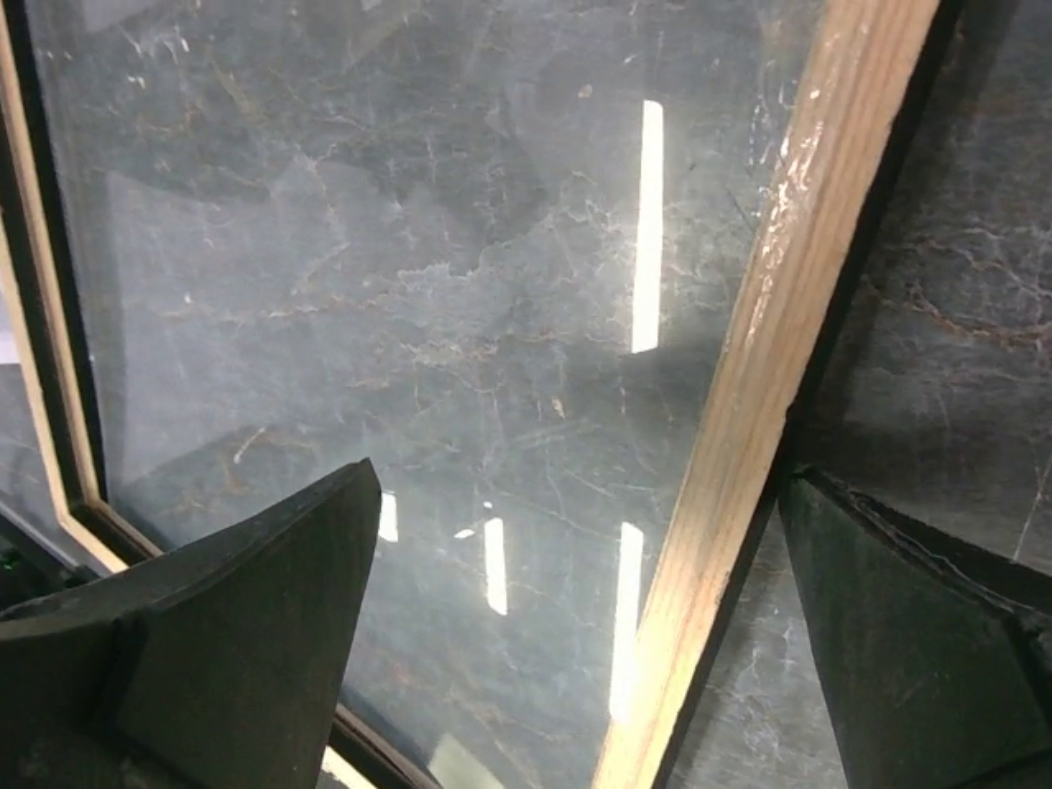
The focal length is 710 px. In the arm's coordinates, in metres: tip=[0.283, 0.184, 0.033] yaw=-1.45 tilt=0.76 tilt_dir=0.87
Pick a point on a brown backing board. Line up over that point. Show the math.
Brown backing board: pixel (872, 32)
Where the gripper would land: (639, 433)
Offset right in the image ≈ 0.043 m
Offset up in the image ≈ 0.084 m
Image right, in the arm's axes = (cos(yaw), sin(yaw)) = (cos(-1.45), sin(-1.45)) = (0.121, -0.993)
Image up, in the arm's axes = (-sin(yaw), cos(yaw)) = (0.993, 0.121)
Move = offset right · image right + offset up · image up = 0.043 · (0.121, -0.993) + 0.084 · (0.993, 0.121) = (0.089, -0.033) m
Goal = tip + move = (0.283, 0.184) + (0.089, -0.033) = (0.372, 0.151) m
Distance to move = √(0.089² + (-0.033)²) = 0.095 m
Lined up before the move (within 0.02 m)? 0.095 ≥ 0.02, so no
